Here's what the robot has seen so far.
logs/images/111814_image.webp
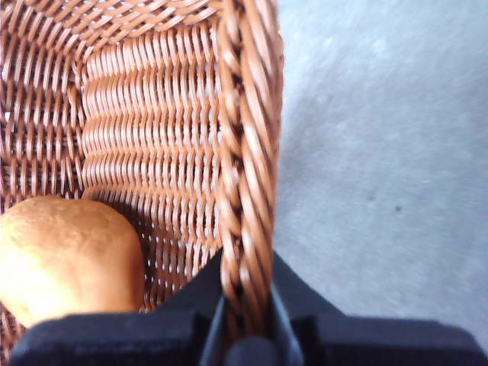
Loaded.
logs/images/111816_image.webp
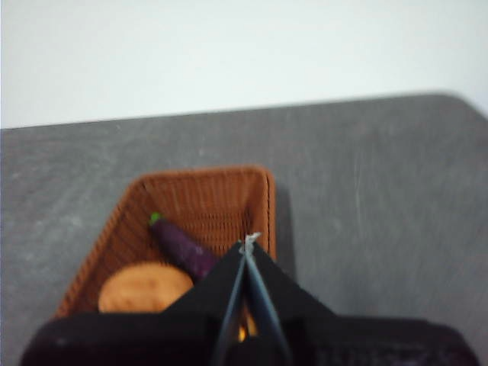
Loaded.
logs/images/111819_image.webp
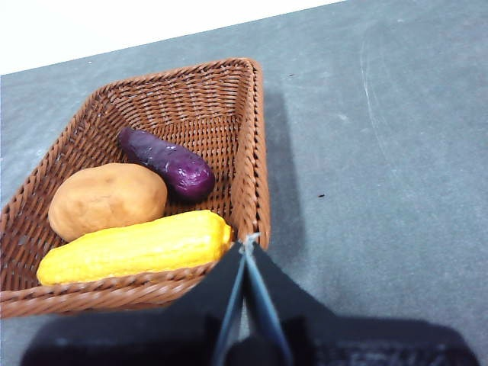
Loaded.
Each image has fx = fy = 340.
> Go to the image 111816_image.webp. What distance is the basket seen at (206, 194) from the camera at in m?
0.474 m
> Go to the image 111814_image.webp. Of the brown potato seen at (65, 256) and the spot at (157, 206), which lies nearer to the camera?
the brown potato seen at (65, 256)
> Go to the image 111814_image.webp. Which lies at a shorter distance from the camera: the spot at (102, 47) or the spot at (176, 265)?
the spot at (176, 265)
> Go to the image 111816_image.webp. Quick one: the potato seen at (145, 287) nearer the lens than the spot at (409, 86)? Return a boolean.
true
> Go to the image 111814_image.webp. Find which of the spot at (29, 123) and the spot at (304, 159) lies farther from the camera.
the spot at (304, 159)
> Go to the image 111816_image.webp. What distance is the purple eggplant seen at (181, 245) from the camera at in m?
0.370 m
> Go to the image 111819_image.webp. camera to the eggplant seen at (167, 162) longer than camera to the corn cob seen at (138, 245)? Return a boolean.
true
